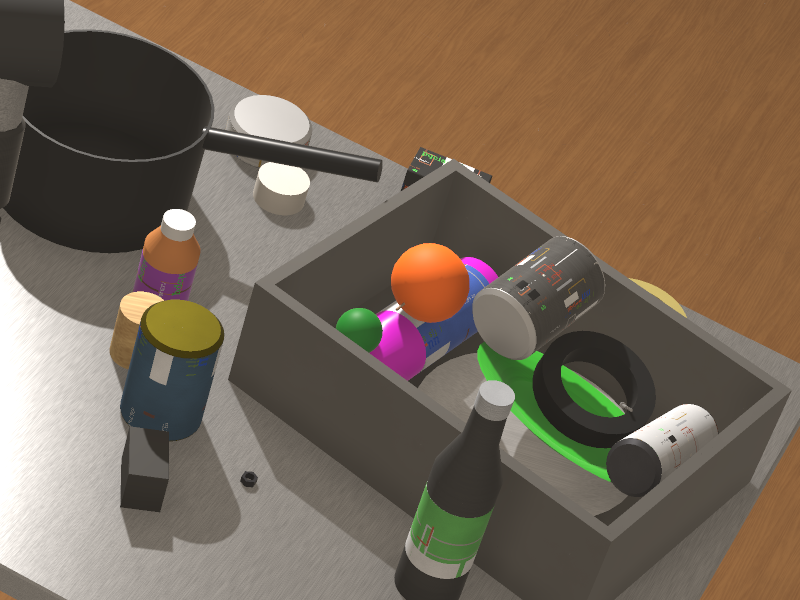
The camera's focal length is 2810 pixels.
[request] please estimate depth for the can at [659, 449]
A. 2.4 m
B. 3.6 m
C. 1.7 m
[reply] A
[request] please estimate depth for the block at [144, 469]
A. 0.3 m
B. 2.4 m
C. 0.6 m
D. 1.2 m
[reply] B
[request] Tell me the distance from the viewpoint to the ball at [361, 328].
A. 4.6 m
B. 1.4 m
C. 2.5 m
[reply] C
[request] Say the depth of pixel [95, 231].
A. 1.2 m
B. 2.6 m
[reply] B
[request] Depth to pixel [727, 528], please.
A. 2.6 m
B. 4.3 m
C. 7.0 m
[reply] A
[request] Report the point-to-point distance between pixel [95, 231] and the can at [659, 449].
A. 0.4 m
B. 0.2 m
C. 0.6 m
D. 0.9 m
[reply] C
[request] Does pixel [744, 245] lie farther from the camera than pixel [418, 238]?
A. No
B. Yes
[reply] B
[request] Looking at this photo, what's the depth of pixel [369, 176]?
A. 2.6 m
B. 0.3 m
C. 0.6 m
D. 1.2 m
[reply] A
